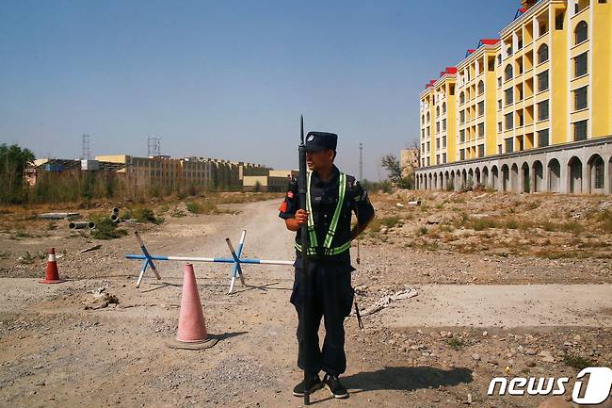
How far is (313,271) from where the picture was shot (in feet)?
13.6

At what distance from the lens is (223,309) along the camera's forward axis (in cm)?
743

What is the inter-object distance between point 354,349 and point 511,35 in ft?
153

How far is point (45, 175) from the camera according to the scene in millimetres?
43663

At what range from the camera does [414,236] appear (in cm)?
1798

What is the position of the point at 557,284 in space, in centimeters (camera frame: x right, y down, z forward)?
(442, 141, 908)

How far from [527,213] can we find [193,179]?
57319 millimetres

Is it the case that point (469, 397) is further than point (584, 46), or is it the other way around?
point (584, 46)

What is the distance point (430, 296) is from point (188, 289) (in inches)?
154

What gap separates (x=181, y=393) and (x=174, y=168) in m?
74.4

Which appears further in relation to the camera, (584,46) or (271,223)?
(584,46)

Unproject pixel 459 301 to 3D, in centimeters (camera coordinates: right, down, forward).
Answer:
(226, 143, 760)

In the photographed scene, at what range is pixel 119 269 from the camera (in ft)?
38.0

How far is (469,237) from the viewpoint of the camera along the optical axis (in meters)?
17.2

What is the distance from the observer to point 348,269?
4.23 metres

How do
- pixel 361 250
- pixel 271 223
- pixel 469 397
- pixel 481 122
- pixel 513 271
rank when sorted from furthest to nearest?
1. pixel 481 122
2. pixel 271 223
3. pixel 361 250
4. pixel 513 271
5. pixel 469 397

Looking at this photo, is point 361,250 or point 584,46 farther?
point 584,46

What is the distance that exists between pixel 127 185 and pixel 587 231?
37.5 metres

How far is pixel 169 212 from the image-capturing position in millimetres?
32266

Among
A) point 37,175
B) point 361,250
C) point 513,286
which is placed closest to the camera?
point 513,286

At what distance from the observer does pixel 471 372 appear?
4.88 m

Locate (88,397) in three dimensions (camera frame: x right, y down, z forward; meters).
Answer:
(-1.82, 1.62, 4.34)

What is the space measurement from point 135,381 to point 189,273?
144cm
